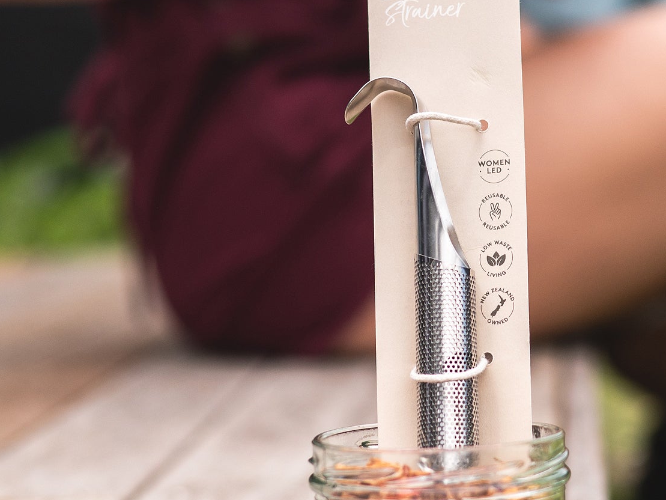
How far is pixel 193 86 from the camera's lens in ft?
4.95

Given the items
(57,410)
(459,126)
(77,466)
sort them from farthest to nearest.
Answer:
(57,410) → (77,466) → (459,126)

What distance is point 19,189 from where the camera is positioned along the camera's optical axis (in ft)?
14.3

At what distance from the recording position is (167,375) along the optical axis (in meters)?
1.56

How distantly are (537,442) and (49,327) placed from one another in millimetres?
1446

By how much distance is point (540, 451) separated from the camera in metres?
0.71

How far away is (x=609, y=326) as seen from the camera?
1.61 m

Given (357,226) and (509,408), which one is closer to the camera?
(509,408)

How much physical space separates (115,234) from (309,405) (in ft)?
9.77

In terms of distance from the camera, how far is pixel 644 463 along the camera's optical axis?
2.28 meters

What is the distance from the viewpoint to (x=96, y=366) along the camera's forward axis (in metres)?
1.67

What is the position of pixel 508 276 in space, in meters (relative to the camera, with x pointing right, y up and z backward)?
(0.08, -0.01, -0.71)

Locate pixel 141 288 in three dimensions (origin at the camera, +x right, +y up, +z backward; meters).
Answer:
(-0.28, -0.06, -2.31)

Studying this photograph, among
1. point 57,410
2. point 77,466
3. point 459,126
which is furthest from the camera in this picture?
point 57,410

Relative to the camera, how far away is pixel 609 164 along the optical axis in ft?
4.42

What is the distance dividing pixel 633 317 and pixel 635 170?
0.27m

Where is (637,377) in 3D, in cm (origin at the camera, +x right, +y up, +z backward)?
(38, -16, -197)

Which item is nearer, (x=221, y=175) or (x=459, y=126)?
(x=459, y=126)

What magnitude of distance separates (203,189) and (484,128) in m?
0.84

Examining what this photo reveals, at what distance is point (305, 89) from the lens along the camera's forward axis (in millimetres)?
1441

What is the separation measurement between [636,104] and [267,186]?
14.1 inches

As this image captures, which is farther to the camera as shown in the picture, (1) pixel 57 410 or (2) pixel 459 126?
(1) pixel 57 410

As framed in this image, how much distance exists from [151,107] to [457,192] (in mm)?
876
